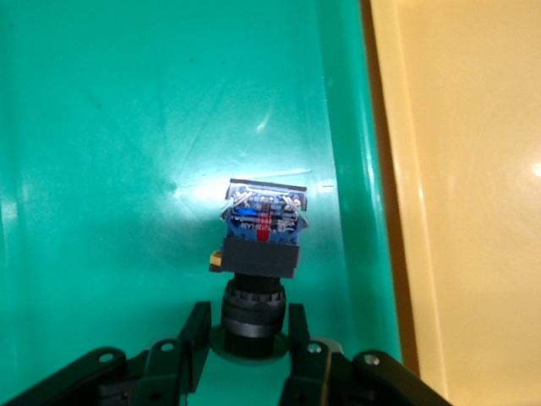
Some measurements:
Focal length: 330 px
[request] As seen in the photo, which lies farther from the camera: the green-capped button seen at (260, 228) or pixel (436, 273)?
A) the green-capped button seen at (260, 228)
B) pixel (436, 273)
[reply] B
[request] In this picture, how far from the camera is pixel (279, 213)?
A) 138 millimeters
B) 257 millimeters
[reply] A
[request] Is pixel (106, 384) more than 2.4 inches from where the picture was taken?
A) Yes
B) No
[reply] A
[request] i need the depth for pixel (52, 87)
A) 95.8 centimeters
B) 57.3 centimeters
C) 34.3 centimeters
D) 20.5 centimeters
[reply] D
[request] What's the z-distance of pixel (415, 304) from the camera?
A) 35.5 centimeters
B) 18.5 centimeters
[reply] B
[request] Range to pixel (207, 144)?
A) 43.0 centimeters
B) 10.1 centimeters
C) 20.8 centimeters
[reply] C
